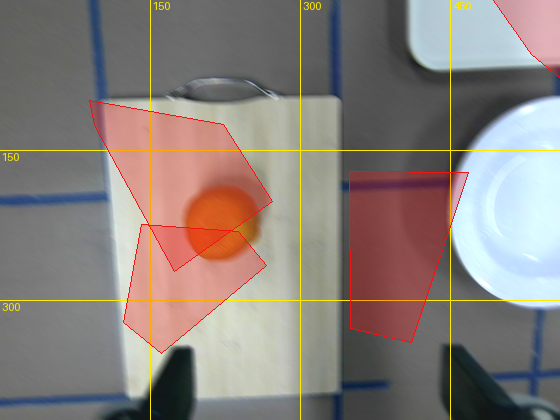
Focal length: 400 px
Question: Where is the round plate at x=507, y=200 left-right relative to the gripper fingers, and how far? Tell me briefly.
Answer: About 23.7 centimeters to the right.

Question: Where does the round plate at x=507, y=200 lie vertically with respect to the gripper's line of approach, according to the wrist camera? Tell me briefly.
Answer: 3.9 centimeters up in the tool frame.

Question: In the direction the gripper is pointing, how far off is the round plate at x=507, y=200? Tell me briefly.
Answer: 29.1 centimeters forward.

